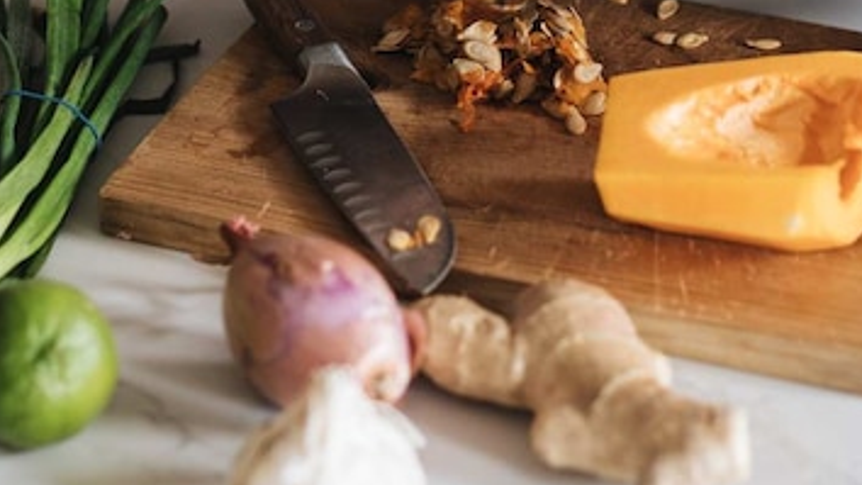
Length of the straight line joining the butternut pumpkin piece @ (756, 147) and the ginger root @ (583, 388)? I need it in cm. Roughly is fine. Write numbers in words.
Seventeen centimetres.
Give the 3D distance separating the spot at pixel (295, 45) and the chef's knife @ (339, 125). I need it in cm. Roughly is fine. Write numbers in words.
Seven centimetres.
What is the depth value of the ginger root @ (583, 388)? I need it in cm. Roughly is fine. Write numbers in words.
One hundred thirteen centimetres.
